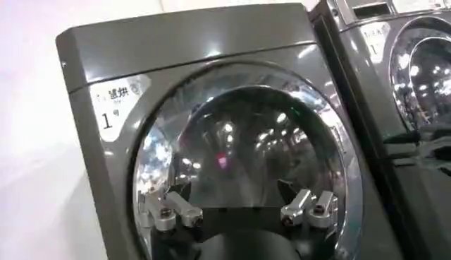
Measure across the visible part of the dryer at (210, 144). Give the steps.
True size ≈ 64.2 cm
Edge pixels: (85, 160), (351, 127)
Size in pixels = √((351 - 85)² + (160 - 127)²) = 268 px
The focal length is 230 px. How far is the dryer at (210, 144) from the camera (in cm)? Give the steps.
Depth = focal length × true size / size in pixels = 230 × 64.2 / 268 = 55.1 cm
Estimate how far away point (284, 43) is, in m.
0.622
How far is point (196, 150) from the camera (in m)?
0.512
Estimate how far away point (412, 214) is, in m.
0.642
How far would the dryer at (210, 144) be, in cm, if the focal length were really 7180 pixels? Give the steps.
Depth = focal length × true size / size in pixels = 7180 × 64.2 / 268 = 1720.0 cm
